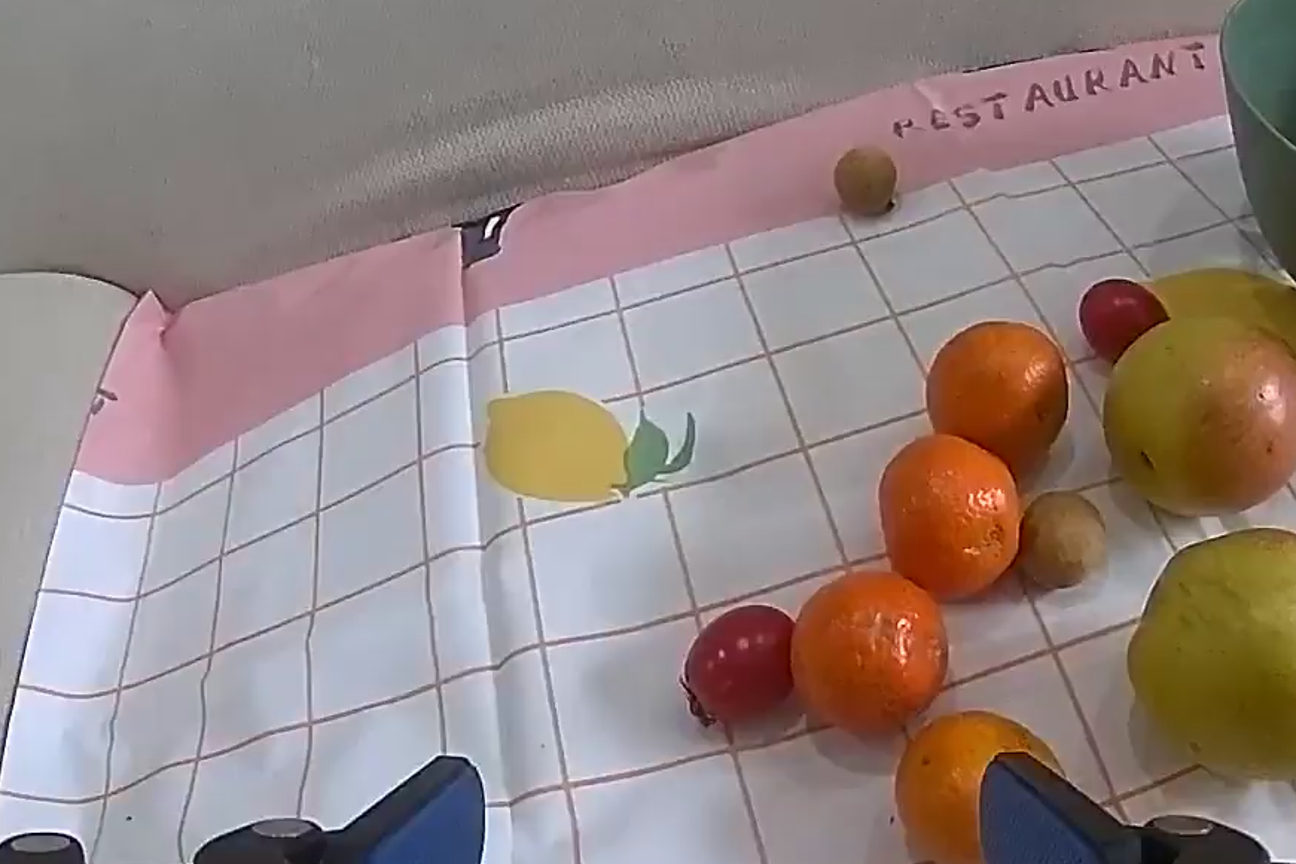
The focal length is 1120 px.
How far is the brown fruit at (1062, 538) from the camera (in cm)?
32.2
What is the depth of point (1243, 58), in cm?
35.8
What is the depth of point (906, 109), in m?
0.49
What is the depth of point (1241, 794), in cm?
27.3
